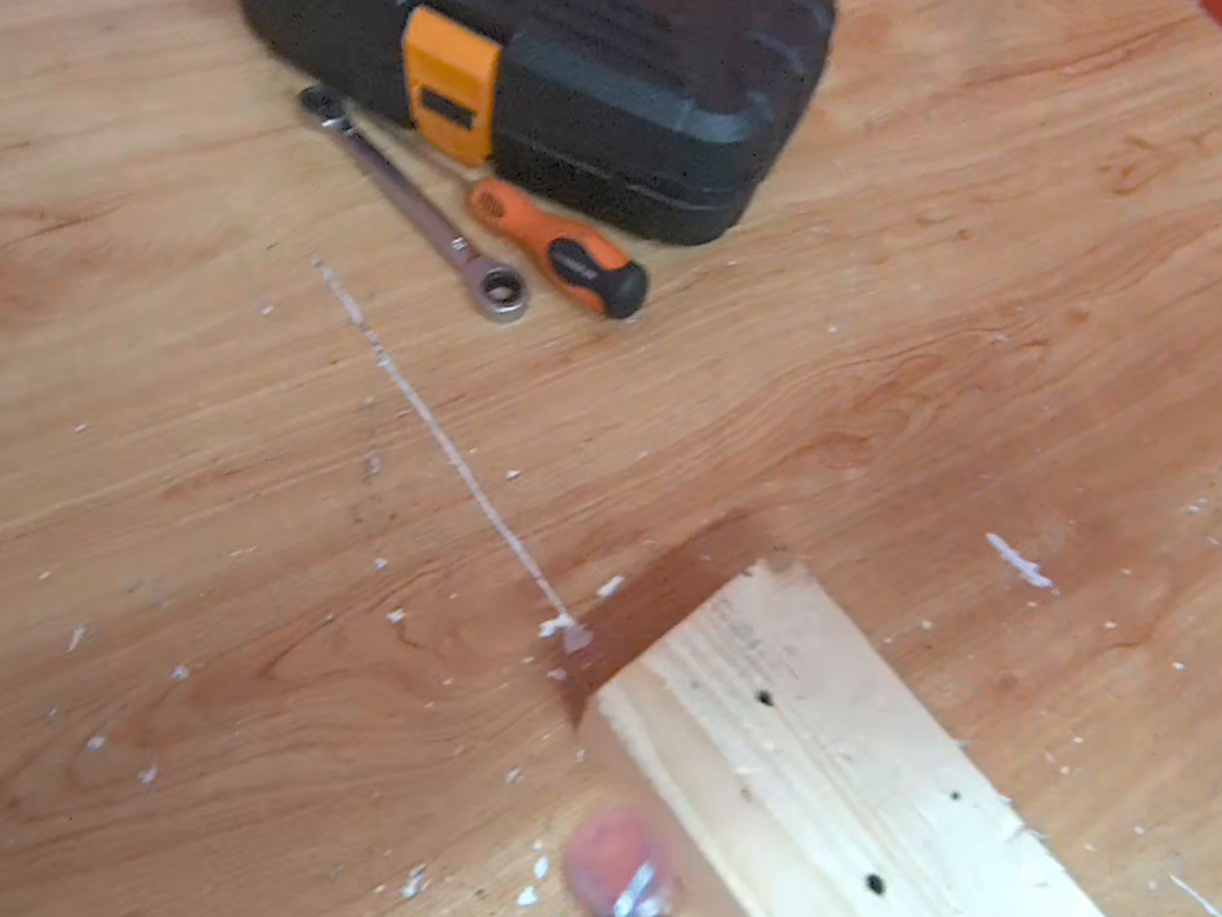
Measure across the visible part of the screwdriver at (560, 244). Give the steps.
True span ≈ 8.4 cm
Edges: (481, 182), (640, 308)
Apparent span = √((640 − 481)² + (308 − 182)²) = 203 px
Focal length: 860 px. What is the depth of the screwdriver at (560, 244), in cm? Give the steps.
Depth = focal length × true span ÷ apparent span = 860 × 8.4 ÷ 203 = 35.6 cm
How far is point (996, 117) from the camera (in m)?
0.459
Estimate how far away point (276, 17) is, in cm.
35.8
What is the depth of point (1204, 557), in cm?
34.5
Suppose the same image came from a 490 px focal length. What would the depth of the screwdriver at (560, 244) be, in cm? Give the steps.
Depth = focal length × true span ÷ apparent span = 490 × 8.4 ÷ 203 = 20.3 cm
